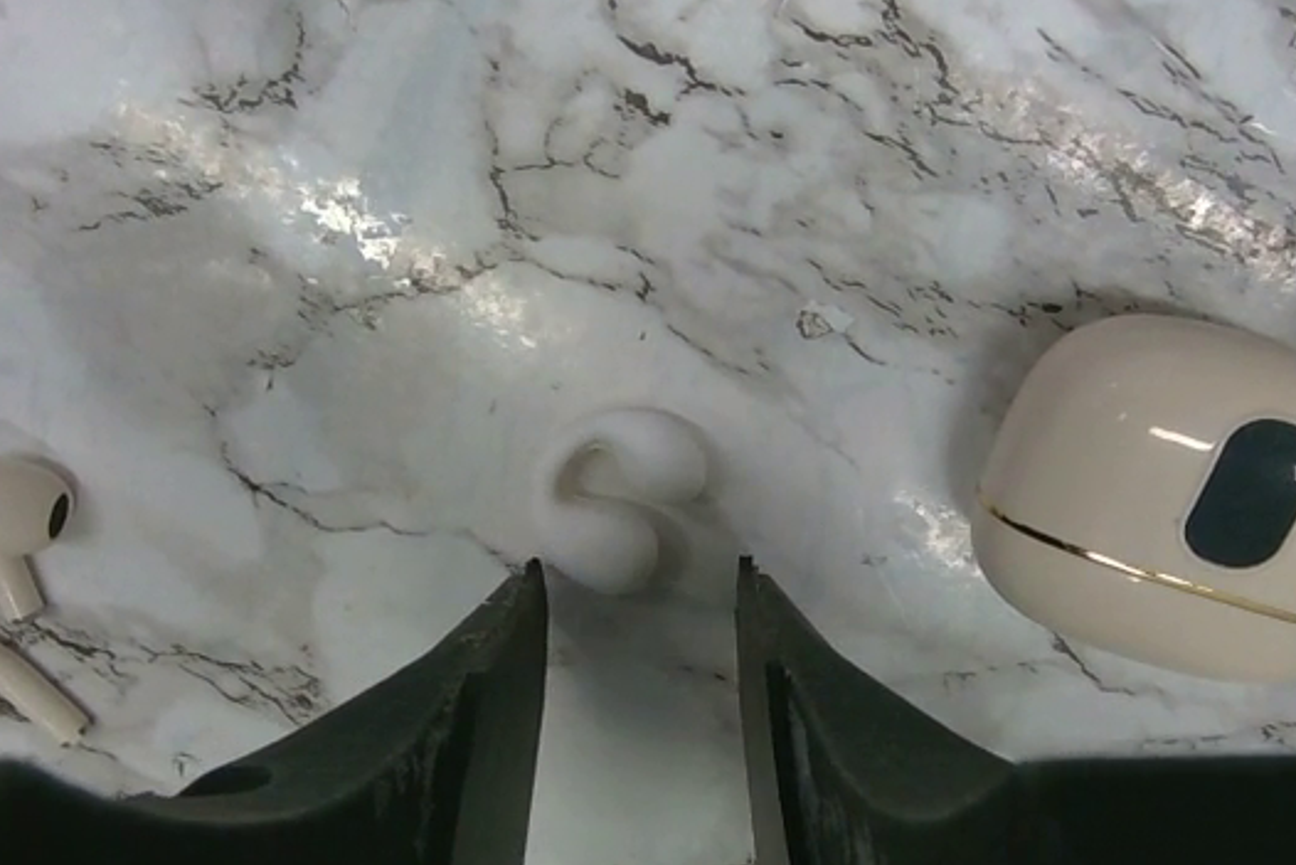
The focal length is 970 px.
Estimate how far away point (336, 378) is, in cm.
14.7
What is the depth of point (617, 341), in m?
0.140
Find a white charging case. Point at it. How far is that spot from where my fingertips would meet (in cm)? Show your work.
Where the fingertips would meet: at (639, 599), depth ≈ 14.9 cm
White charging case: at (1206, 501), depth ≈ 11.6 cm
Forward = object depth - fingertip depth = 11.6 - 14.9 = -3.3 cm
Right of the fingertips ≈ 7.0 cm
Down from the fingertips ≈ -1.6 cm
Straight-line distance = √(forward² + right² + down²) = √((-3.3)² + 7.0² + (-1.6)²) = 7.9 cm
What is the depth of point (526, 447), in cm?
14.8
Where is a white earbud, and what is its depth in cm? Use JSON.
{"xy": [599, 540], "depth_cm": 15.2}
